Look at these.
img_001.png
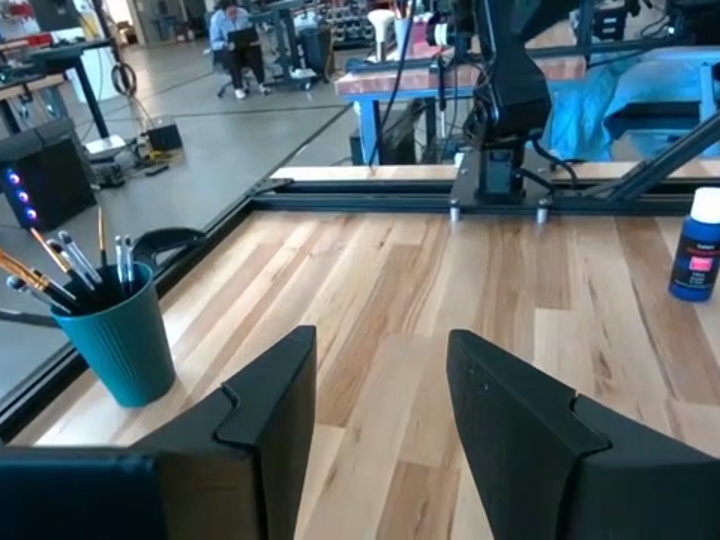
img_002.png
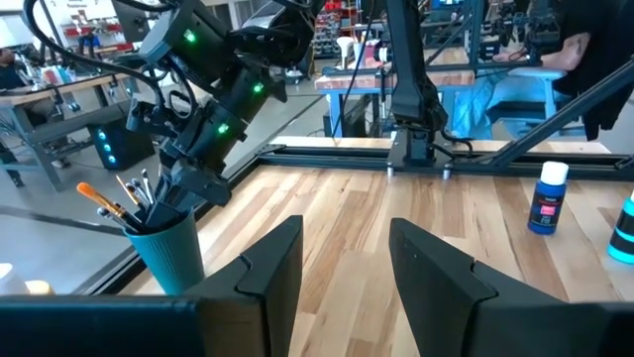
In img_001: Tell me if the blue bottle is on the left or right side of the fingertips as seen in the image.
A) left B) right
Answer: B)
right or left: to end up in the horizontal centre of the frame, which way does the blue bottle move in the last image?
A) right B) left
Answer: B)
